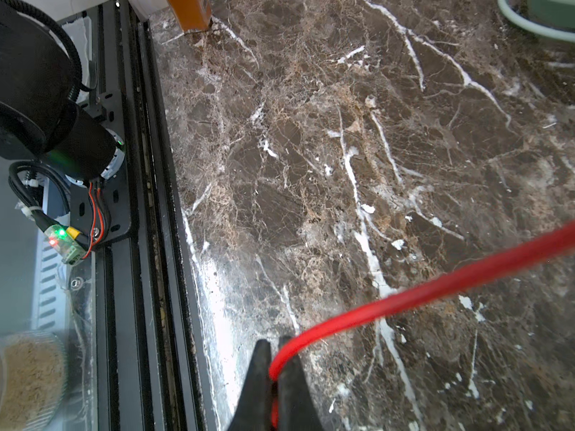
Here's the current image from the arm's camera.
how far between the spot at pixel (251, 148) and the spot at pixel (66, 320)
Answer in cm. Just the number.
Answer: 24.3
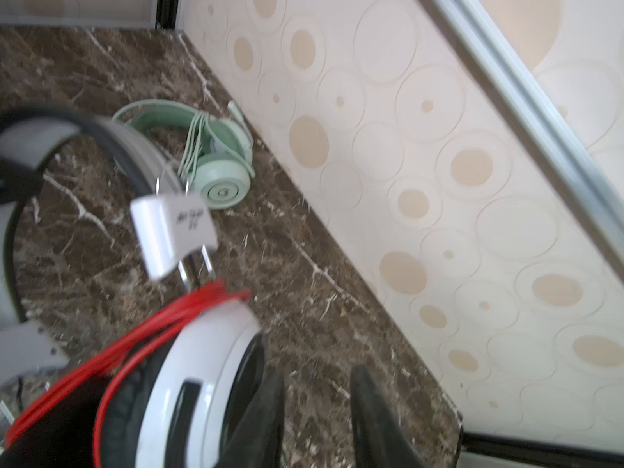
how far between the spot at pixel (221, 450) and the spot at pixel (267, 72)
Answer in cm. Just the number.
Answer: 59.2
